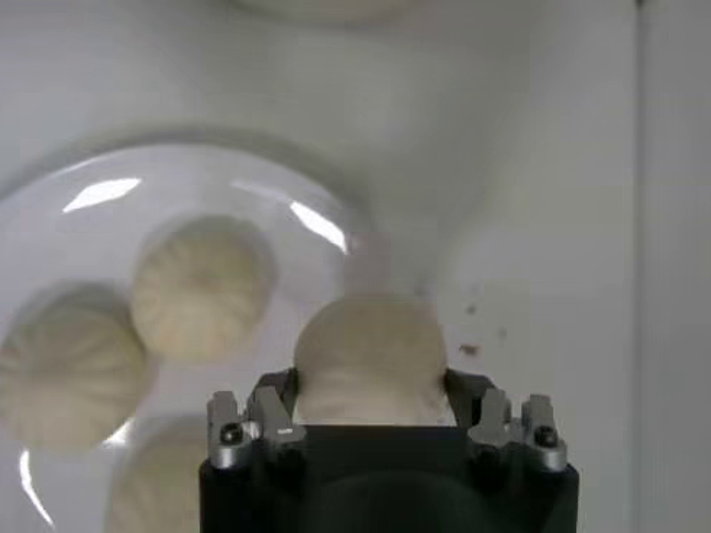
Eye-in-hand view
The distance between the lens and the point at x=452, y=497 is 12.6cm.
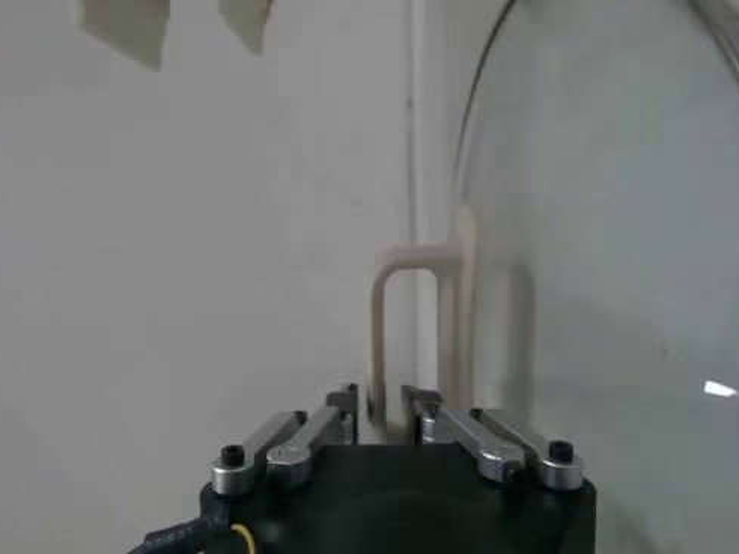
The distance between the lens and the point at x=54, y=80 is 53.7cm.
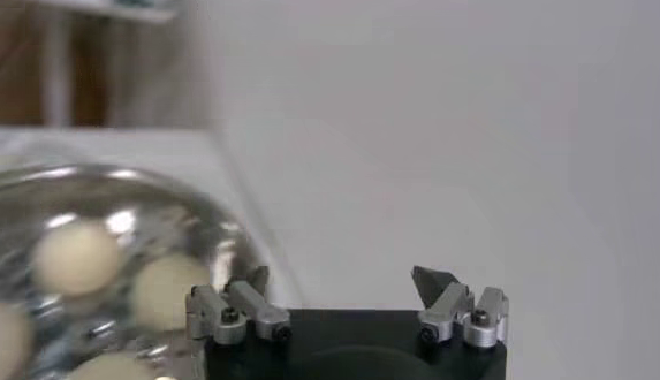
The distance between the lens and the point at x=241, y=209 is 69.0cm.
